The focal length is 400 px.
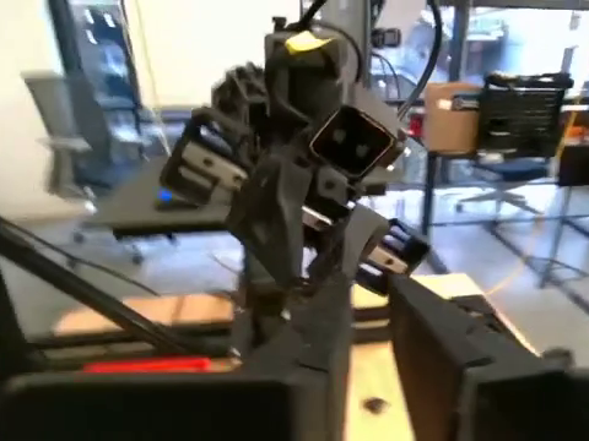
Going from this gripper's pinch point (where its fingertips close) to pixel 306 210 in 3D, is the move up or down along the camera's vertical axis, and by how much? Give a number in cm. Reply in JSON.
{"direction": "up", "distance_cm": 2.5}

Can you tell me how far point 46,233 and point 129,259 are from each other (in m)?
0.838

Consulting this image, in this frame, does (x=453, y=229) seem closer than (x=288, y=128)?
No

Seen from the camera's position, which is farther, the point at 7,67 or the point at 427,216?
the point at 7,67

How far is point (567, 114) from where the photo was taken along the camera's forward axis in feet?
6.642

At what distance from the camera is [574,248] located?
2.641m

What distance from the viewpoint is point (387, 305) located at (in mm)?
688

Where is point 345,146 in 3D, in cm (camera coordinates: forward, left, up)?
(25.7, -3.4, 4.8)

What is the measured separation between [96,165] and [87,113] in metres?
0.347

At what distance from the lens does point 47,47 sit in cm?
303.7

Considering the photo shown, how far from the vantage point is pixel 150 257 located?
8.988 ft

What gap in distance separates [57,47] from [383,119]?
3596 mm

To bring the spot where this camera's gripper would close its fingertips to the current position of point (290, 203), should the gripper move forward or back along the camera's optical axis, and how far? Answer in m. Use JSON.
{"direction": "forward", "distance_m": 0.117}

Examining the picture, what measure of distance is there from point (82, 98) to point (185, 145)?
2859mm

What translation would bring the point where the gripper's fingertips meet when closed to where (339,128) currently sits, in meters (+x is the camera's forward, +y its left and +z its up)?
(0.143, -0.007, 0.077)

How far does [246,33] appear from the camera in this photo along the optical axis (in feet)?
9.500

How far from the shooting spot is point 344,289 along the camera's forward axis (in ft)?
0.299

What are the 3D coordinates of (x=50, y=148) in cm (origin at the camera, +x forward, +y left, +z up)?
(241.7, 138.8, 41.2)

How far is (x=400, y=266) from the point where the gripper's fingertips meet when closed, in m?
0.185

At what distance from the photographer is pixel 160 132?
309.3 centimetres

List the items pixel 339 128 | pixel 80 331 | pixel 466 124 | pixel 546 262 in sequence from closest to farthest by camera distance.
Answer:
pixel 339 128 < pixel 80 331 < pixel 466 124 < pixel 546 262

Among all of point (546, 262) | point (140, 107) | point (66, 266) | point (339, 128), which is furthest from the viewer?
point (140, 107)

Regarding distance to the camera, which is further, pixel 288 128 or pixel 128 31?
pixel 128 31

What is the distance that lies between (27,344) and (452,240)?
2.711 metres

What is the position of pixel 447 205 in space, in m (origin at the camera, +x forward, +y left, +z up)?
(3.405, -1.359, 0.137)

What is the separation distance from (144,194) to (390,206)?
243.4 cm

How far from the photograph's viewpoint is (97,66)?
10.508ft
